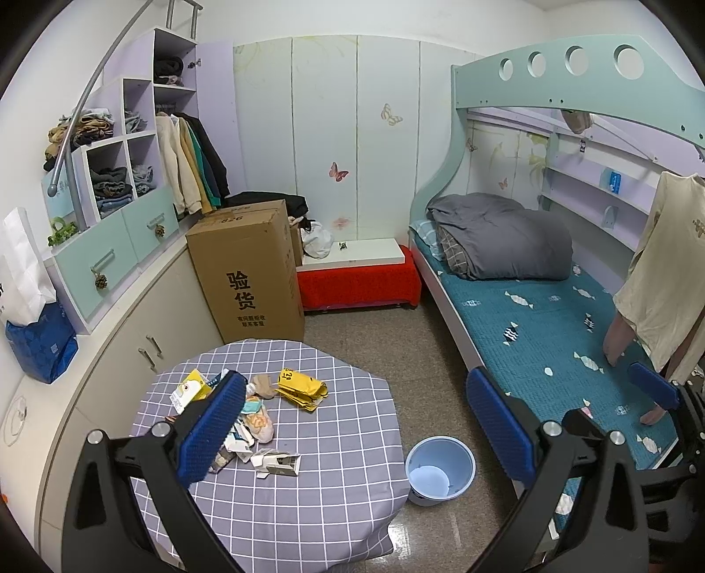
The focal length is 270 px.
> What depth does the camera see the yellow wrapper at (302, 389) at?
Around 480 mm
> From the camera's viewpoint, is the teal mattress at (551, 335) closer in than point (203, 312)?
Yes
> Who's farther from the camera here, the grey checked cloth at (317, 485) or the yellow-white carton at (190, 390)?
The yellow-white carton
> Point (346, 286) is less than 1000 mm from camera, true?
No
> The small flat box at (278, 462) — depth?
Around 369 mm
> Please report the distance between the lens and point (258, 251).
Around 1127 mm
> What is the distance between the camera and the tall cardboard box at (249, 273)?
Around 1191 mm
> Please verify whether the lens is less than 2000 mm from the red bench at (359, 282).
Yes
